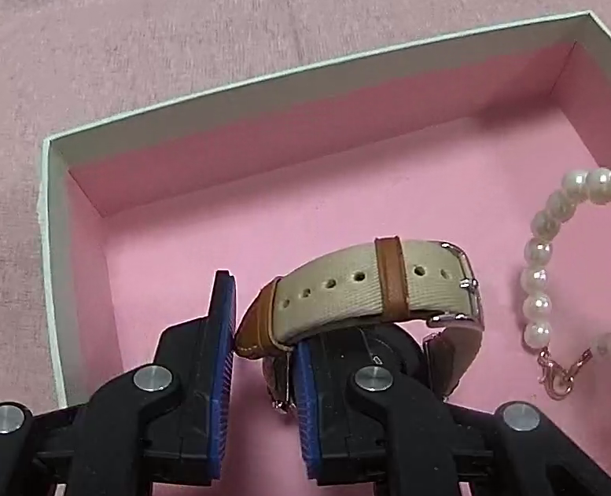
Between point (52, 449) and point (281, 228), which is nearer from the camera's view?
point (52, 449)

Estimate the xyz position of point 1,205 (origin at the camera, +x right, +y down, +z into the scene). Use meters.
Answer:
(-0.112, -0.012, 0.153)

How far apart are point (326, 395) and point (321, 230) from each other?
85mm

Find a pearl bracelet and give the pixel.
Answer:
(543, 251)

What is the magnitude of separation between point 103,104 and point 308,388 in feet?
0.473

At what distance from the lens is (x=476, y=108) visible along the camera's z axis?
0.578ft

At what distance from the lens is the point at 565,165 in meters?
0.173

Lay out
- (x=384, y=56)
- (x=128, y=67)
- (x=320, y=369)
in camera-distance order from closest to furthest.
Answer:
(x=320, y=369)
(x=384, y=56)
(x=128, y=67)

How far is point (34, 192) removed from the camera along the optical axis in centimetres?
15.7

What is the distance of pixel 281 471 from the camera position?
131 millimetres

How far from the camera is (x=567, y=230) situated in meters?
0.162

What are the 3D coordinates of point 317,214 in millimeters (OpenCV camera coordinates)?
(4, -11, 164)

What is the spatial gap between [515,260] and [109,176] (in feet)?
0.452

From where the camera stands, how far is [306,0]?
205 mm

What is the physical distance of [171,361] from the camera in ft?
0.294

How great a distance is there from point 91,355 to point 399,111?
4.95 inches

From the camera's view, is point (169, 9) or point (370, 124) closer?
point (370, 124)

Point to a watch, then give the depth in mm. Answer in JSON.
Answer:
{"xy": [370, 286], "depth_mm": 91}

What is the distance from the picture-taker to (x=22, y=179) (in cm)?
15.8
